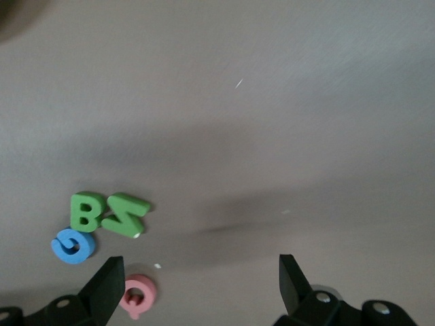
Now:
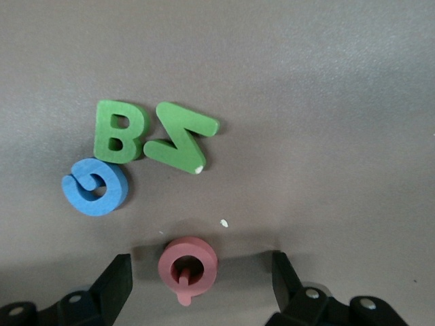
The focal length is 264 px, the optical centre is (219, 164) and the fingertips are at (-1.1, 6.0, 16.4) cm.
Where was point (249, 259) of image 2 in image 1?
[176, 288]
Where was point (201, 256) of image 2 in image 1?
[142, 287]
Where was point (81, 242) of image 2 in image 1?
[66, 279]
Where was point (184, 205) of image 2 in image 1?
[131, 255]
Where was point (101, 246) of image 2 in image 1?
[79, 281]
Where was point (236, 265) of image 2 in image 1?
[170, 290]
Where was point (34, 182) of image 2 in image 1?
[32, 242]
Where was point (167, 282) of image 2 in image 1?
[122, 304]
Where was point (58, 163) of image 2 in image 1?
[48, 230]
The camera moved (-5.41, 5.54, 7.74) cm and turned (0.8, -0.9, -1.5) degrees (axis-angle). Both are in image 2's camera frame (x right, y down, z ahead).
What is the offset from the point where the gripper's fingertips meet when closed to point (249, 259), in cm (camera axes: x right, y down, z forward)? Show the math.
Match in image 1: (176, 288)
Lens distortion: small
With the camera's turn undone = (176, 288) rotated by (-0.8, 0.9, 1.5) degrees = (177, 291)
Shift in x = 177 - 249 = -72 px
Pixels from centre = 177 - 219 = -42 px
Depth = (focal length * move right - pixels from centre * move ahead) / shift = (264 * (-5.41) - (-42) * 7.74) / (-72) = (-1428.24 - (-325.08)) / (-72) = -1103.16 / (-72) = 15.3 cm
Right of the camera = (x - centre x) * depth / focal length = (249 - 219) * 15.3 / 264 = 1.7 cm
Down from the camera = (y - centre y) * depth / focal length = (259 - 164) * 15.3 / 264 = 5.5 cm
From the fingertips = (right, down, depth) - fingertips = (1.7, 5.5, 15.3) - (-1.1, 6.0, 16.4) = (2.8, -0.5, -1.1) cm
Is that point where the fingertips would close? maybe
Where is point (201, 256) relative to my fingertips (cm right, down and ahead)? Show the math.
Match in image 1: (142, 287)
Lens distortion: small
With the camera's turn undone = (142, 287) rotated by (-0.8, 0.9, 1.5) degrees = (143, 289)
Shift in x = 143 - 201 = -58 px
Pixels from centre = 143 - 219 = -76 px
Depth = (focal length * move right - pixels from centre * move ahead) / shift = (264 * (-5.41) - (-76) * 7.74) / (-58) = (-1428.24 - (-588.24)) / (-58) = -840 / (-58) = 14.5 cm
Right of the camera = (x - centre x) * depth / focal length = (201 - 219) * 14.5 / 264 = -1.0 cm
Down from the camera = (y - centre y) * depth / focal length = (256 - 164) * 14.5 / 264 = 5.1 cm
From the fingertips = (right, down, depth) - fingertips = (-1.0, 5.1, 14.5) - (-1.1, 6.0, 16.4) = (0.1, -0.9, -1.9) cm
Is that point where the fingertips would close? maybe
